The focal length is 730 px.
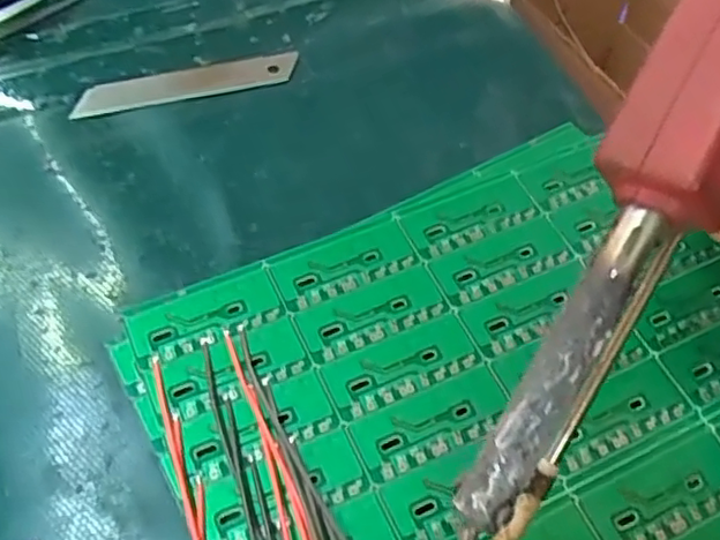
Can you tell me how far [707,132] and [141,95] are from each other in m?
0.24

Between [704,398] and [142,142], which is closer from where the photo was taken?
[704,398]

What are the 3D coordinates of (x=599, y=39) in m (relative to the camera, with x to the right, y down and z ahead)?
(0.402, -0.386, 1.226)

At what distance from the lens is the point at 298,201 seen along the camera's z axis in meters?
0.30

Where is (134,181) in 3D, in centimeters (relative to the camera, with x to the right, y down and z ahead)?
(-9.0, -3.5, 29.3)

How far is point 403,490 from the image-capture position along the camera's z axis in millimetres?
201

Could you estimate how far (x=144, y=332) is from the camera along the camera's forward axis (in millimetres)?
225

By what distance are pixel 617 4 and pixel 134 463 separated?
1200mm

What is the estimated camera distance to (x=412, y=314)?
0.23 m

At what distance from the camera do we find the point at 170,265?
0.902 ft

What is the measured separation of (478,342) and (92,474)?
0.13m

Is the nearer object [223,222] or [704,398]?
[704,398]

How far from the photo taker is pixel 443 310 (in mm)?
233

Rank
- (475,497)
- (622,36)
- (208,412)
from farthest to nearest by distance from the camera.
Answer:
(622,36)
(208,412)
(475,497)

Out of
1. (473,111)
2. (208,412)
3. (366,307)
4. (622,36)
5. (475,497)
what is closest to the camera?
(475,497)

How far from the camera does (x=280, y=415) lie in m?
0.21

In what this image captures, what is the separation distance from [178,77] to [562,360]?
22.8 centimetres

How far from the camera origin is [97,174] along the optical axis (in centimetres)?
29.4

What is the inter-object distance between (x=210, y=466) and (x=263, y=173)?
0.14m

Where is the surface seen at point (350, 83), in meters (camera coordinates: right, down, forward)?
(-0.004, -0.083, 0.326)

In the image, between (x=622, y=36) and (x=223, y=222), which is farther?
(x=622, y=36)

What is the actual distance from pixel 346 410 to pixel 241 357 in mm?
36

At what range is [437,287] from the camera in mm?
237
